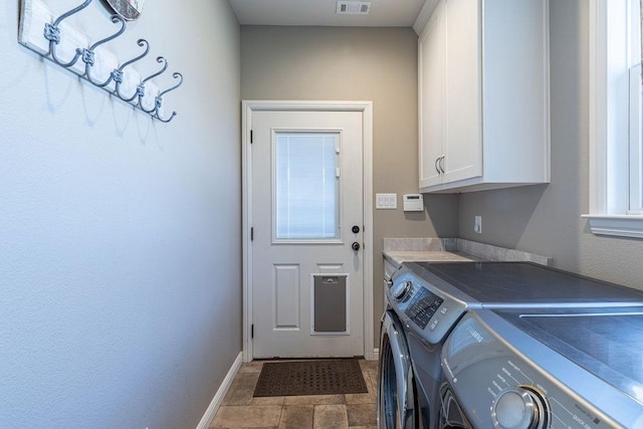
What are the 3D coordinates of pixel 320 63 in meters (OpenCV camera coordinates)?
(0.00, -1.18, 2.43)

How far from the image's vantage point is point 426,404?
796 mm

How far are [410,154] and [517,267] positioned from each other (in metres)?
1.34

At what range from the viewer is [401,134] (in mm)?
2457

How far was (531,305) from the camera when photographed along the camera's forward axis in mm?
799

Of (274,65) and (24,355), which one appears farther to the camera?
(274,65)

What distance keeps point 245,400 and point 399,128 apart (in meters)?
2.20

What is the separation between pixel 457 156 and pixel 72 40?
1670mm

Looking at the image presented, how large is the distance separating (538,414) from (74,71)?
1176 millimetres

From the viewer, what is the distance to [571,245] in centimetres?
133

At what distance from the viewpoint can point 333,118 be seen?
8.05 ft

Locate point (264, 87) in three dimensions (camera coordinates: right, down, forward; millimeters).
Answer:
(-443, -987, 2430)

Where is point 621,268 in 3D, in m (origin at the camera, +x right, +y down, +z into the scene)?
(1.06, 0.19, 1.10)

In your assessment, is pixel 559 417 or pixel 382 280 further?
pixel 382 280

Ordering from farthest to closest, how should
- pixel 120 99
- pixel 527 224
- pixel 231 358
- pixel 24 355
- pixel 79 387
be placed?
1. pixel 231 358
2. pixel 527 224
3. pixel 120 99
4. pixel 79 387
5. pixel 24 355

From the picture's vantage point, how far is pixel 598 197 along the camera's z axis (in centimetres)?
118

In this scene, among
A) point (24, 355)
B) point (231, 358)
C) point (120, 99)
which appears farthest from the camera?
point (231, 358)

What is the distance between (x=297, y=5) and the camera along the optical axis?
2170 mm

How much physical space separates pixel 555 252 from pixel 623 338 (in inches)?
35.9

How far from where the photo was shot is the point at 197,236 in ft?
5.21

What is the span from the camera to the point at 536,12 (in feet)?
4.72

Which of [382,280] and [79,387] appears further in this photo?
[382,280]

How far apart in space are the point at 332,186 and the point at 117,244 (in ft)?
5.64
